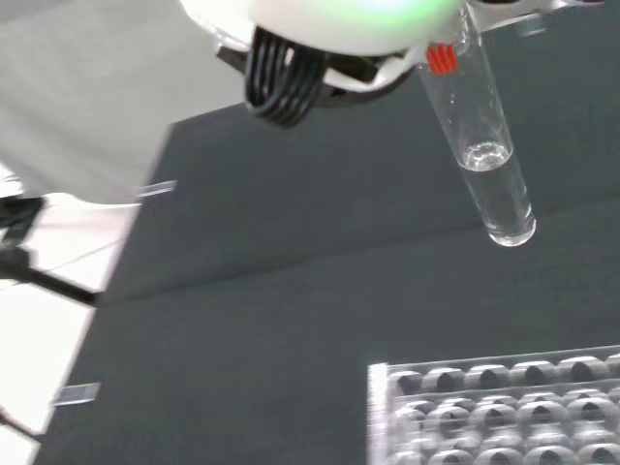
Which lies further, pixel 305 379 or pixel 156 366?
pixel 156 366

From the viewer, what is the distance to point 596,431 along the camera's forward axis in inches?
14.13

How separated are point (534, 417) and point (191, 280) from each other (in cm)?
34.9

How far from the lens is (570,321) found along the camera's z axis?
1.378 ft

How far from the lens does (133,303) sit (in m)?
0.602

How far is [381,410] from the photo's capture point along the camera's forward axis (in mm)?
418

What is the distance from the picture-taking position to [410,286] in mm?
491

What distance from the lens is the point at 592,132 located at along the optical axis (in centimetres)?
54.6

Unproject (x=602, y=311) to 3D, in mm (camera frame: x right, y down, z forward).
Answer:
(201, 54, 416)

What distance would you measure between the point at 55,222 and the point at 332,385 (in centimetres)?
176.6

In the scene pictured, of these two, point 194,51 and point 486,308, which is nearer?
point 486,308

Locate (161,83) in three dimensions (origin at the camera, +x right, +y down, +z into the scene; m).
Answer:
(-0.370, -0.366, 1.453)

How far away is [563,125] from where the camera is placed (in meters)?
0.567

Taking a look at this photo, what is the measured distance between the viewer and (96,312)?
2.010ft

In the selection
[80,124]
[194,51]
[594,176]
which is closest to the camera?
[594,176]

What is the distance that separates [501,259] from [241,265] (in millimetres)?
247

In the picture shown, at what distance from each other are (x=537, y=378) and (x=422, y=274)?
0.429ft

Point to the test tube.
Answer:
(480, 146)

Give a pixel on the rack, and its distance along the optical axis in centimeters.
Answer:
[495,408], 38.9 centimeters
